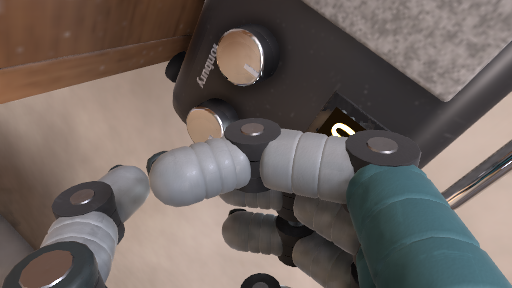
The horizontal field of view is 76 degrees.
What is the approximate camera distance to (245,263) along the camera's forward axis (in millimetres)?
504

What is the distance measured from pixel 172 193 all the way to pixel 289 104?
97 millimetres

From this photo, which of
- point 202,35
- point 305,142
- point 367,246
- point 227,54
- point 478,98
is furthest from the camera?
point 202,35

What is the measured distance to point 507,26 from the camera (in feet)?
0.361

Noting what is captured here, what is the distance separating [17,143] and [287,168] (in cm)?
85.7

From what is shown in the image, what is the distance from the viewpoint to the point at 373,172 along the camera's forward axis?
7.2 cm

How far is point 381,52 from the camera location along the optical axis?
0.132 m

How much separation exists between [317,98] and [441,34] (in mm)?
56

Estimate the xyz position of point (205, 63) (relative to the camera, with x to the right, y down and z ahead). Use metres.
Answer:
(-0.028, -0.044, 0.180)

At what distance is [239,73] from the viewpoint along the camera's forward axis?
15.3cm

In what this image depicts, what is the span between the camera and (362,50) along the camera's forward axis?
0.451ft

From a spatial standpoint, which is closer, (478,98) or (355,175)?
(355,175)

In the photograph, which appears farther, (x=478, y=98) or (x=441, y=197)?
(x=478, y=98)

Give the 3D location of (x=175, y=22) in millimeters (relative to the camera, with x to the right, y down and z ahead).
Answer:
(-47, -71, 191)

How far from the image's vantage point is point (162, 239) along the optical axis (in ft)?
1.952

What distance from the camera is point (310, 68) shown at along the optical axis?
152mm

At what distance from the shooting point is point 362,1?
0.422 ft

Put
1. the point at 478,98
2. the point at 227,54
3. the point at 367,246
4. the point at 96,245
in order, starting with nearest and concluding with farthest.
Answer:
the point at 367,246 < the point at 96,245 < the point at 478,98 < the point at 227,54

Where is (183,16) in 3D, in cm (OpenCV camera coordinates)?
(-4.3, -7.5, 19.3)

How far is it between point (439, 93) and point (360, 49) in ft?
0.116

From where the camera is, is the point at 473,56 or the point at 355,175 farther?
the point at 473,56

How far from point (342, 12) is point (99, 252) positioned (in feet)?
0.412

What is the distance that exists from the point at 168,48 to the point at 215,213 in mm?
334
